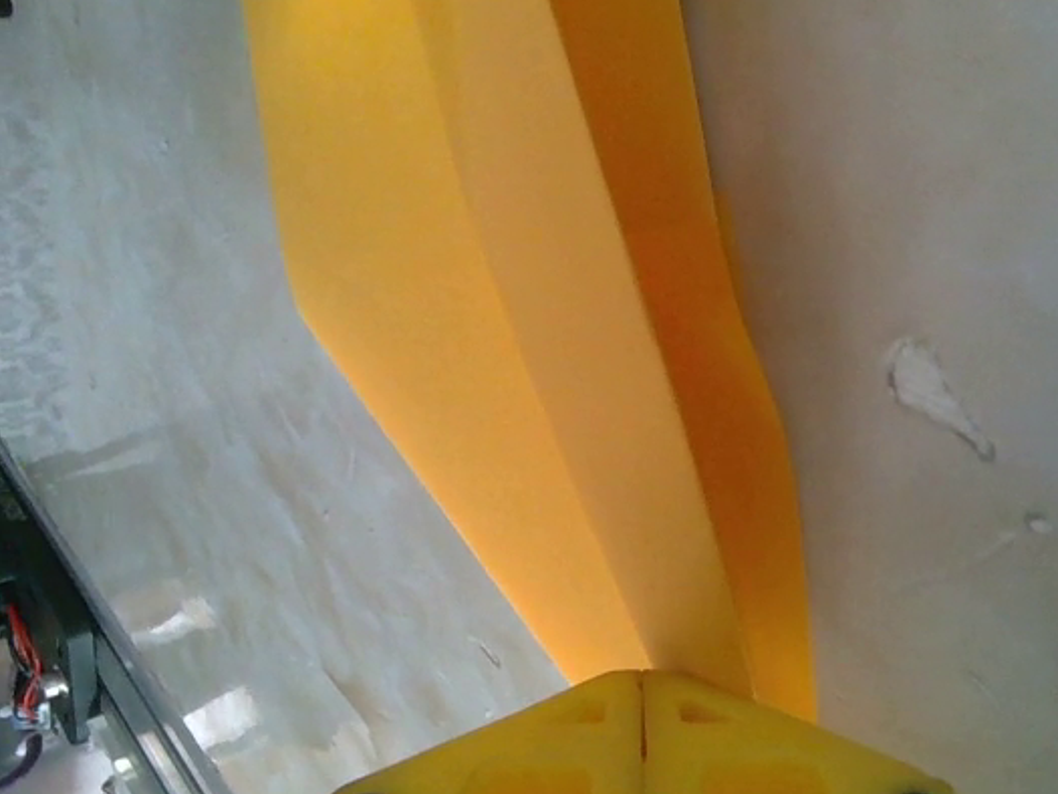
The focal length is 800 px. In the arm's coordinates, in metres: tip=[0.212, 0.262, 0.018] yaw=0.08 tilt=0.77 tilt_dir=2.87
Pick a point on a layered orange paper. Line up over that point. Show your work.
Layered orange paper: at (502, 242)
Where the gripper would land: (691, 683)
Offset right in the image ≈ -0.027 m
Offset up in the image ≈ 0.054 m
Image right, in the arm's axes = (cos(yaw), sin(yaw)) = (cos(0.08), sin(0.08)) = (0.997, 0.080)
Image up, in the arm's axes = (-sin(yaw), cos(yaw)) = (-0.080, 0.997)
Move = offset right × image right + offset up × image up = -0.027 × (0.997, 0.080) + 0.054 × (-0.080, 0.997) = (-0.031, 0.052) m
Goal = tip + move = (0.212, 0.262) + (-0.031, 0.052) = (0.181, 0.314) m
Distance to move = √((-0.031)² + 0.052²) = 0.061 m
Lined up to begin with (within 0.02 m)? 0.061 ≥ 0.02, so no
